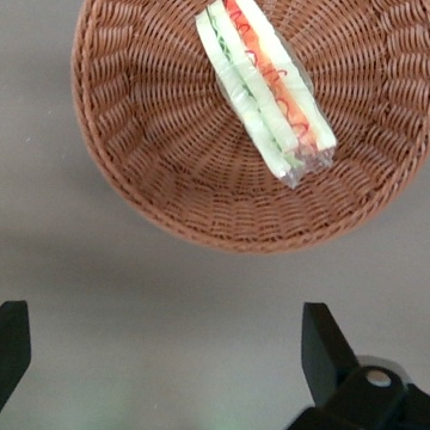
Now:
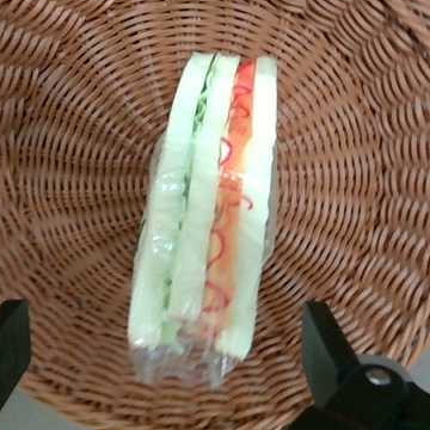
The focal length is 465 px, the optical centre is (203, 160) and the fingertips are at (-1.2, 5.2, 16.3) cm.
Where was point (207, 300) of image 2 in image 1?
[296, 132]
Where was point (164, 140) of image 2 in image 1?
[216, 72]
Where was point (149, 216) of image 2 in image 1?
[241, 117]
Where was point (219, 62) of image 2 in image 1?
[211, 10]
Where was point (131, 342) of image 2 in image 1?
[273, 176]
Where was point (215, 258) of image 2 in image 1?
[287, 112]
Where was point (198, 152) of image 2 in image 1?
[240, 68]
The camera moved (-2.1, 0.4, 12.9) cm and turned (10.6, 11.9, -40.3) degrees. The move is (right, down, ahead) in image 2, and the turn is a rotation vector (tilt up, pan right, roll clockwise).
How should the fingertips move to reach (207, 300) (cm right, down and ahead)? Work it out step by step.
In image 1: (296, 132)
Lens distortion: small
Corrected for the turn = (296, 132) rotated by (-10.6, -11.9, 40.3) degrees = (173, 246)
Disparity in y = 246 − 300 = -54 px
Pixels from centre = 246 − 160 = 86 px
Depth = (focal length × move down − pixels from centre × move ahead) ÷ disparity = (465 × 0.4 − 86 × 12.9) ÷ (-54) = (186 − 1109.4) ÷ (-54) = -923.4 ÷ (-54) = 17.1 cm
Right of the camera = (x − centre x) × depth ÷ focal length = (207 − 203) × 17.1 ÷ 465 = 0.1 cm
Down from the camera = (y − centre y) × depth ÷ focal length = (300 − 160) × 17.1 ÷ 465 = 5.1 cm
From the fingertips = (right, down, depth) − fingertips = (0.1, 5.1, 17.1) − (-1.2, 5.2, 16.3) = (1.3, -0.1, 0.8) cm
Would closing now pinch that exact spot? maybe
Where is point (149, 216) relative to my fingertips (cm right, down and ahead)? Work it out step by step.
In image 1: (241, 117)
Lens distortion: small
Corrected for the turn = (241, 117) rotated by (-10.6, -11.9, 40.3) degrees = (141, 199)
Disparity in y = 199 − 216 = -17 px
Pixels from centre = 199 − 160 = 39 px
Depth = (focal length × move down − pixels from centre × move ahead) ÷ disparity = (465 × 0.4 − 39 × 12.9) ÷ (-17) = (186 − 503.1) ÷ (-17) = -317.1 ÷ (-17) = 18.7 cm
Right of the camera = (x − centre x) × depth ÷ focal length = (149 − 203) × 18.7 ÷ 465 = -2.2 cm
Down from the camera = (y − centre y) × depth ÷ focal length = (216 − 160) × 18.7 ÷ 465 = 2.3 cm
From the fingertips = (right, down, depth) − fingertips = (-2.2, 2.3, 18.7) − (-1.2, 5.2, 16.3) = (-1.0, -2.9, 2.4) cm
Would closing now pinch that exact spot? no
